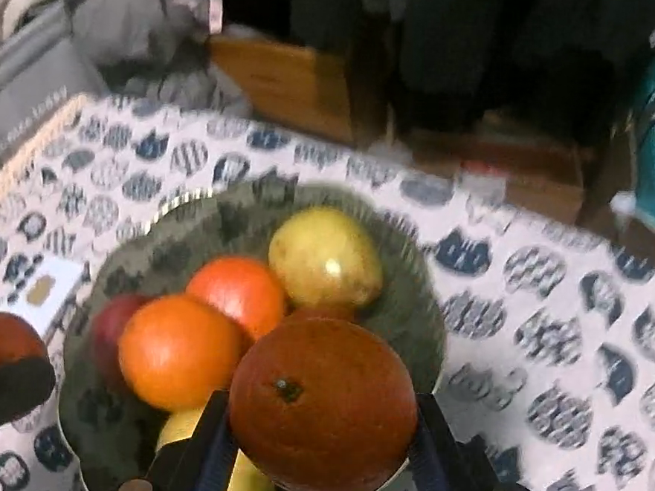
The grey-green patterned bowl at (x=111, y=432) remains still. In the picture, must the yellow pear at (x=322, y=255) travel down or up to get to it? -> Down.
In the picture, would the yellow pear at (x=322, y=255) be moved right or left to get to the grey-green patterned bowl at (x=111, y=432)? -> Left.
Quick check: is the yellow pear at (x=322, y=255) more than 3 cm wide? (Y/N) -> Y.
